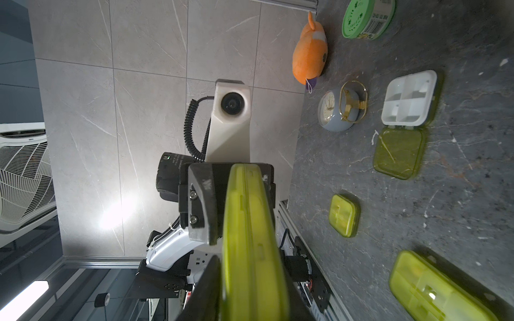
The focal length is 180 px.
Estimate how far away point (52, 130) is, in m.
0.651
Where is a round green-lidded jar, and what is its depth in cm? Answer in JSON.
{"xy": [368, 16], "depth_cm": 30.3}
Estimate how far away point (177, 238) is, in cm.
34.3
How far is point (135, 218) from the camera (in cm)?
74.9
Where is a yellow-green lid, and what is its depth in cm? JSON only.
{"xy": [343, 213], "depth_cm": 37.0}
